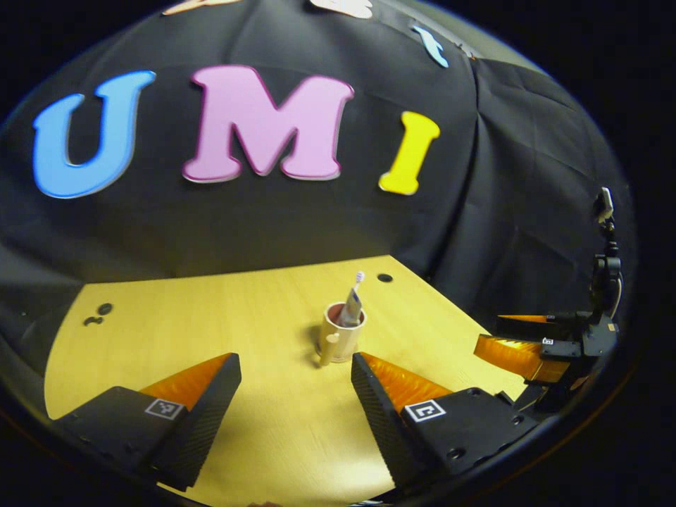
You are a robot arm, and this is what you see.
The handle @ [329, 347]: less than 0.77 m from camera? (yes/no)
yes

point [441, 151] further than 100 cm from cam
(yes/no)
no

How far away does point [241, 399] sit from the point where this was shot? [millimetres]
around 292 mm

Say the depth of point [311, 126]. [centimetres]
around 43.6 cm

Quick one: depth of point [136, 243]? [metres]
around 0.384 m

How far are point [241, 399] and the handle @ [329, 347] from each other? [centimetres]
around 19.7 cm

